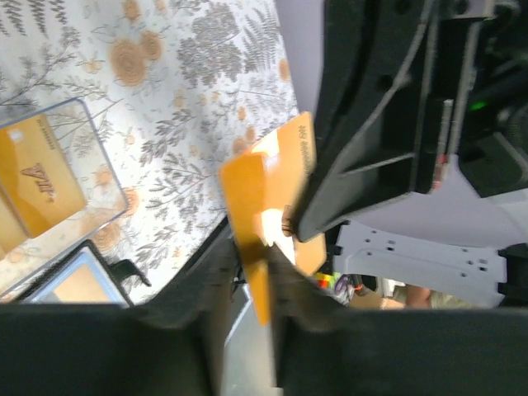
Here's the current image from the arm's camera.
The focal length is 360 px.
Q1. Keeping the gold credit card located at <264, 176> visible while masking the glossy gold card located at <21, 150>, from which side of the image should a card slide in: left or right?
A1. Left.

Q2. Does moving the glossy gold card located at <21, 150> a short way to the left in the image take it farther from the gold credit card located at <264, 176>?
A2. Yes.

Q3. A time-of-flight sensor at the camera times light round trips. Which gives the longer round trip: the gold credit card located at <264, 176> or the glossy gold card located at <21, 150>?
A3. The glossy gold card.

